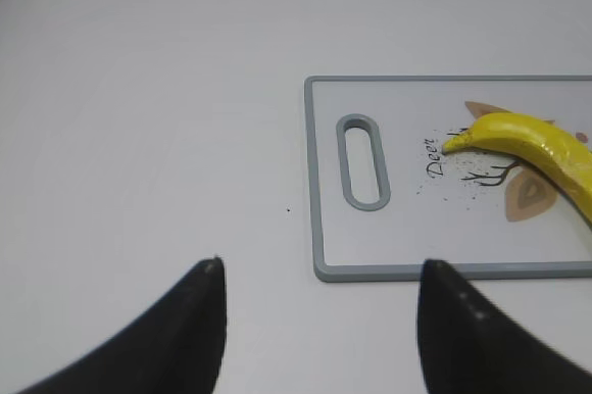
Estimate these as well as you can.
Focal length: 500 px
Input: Hit the banana from its left side, as seen in the image: would it move toward the picture's middle?
Output: no
Input: If this photo were flipped top to bottom, which half would the banana appear in, right or left?
Output: right
